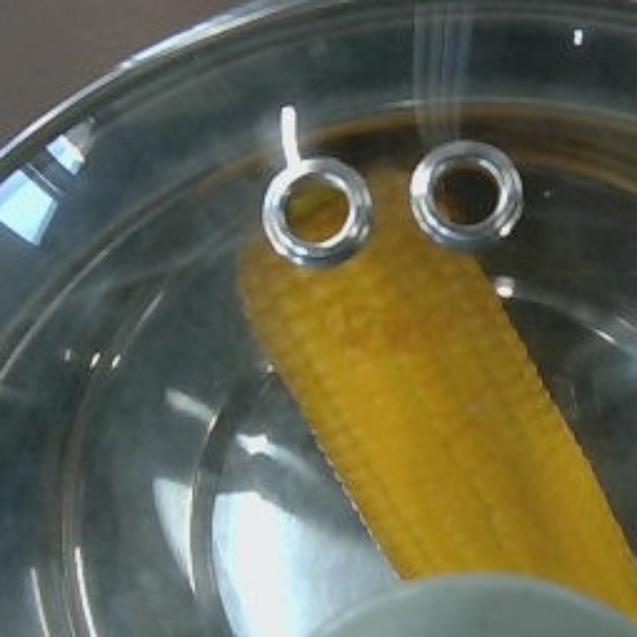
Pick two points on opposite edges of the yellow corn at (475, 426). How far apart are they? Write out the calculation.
Actual span ≈ 4.6 cm
Edge pixels: (353, 498), (543, 387)
Span in pixels = √((543 - 353)² + (498 - 387)²) = 220 px
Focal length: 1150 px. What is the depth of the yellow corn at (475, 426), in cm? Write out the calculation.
Distance = focal length × actual span / span in pixels = 1150 × 4.6 / 220 = 24.0 cm
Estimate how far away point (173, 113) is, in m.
0.189
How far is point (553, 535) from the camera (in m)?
0.235
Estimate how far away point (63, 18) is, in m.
0.313
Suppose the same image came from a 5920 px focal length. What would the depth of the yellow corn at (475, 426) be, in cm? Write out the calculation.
Distance = focal length × actual span / span in pixels = 5920 × 4.6 / 220 = 123.8 cm
